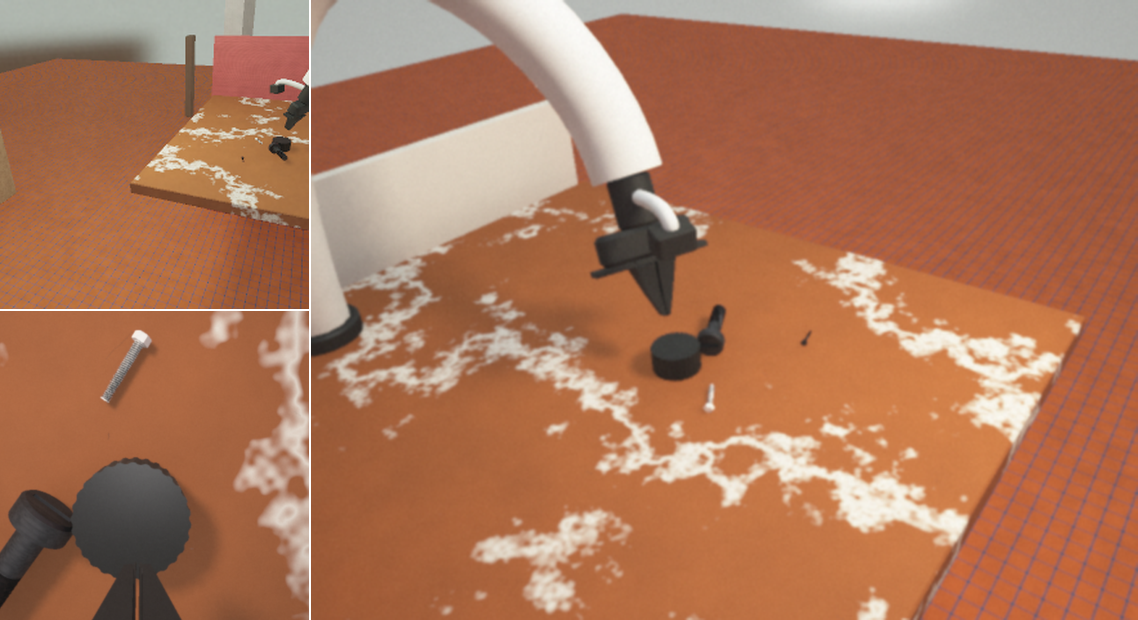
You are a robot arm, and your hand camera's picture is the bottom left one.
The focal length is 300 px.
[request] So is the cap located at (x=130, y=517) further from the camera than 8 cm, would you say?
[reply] Yes.
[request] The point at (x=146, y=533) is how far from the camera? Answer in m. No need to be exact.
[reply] 0.13 m.
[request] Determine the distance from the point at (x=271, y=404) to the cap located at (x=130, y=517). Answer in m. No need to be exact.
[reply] 0.09 m.
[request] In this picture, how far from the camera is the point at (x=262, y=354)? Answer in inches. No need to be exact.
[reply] 6 in.
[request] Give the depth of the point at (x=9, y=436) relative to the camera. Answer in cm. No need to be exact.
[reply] 15 cm.
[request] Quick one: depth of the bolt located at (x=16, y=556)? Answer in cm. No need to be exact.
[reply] 13 cm.
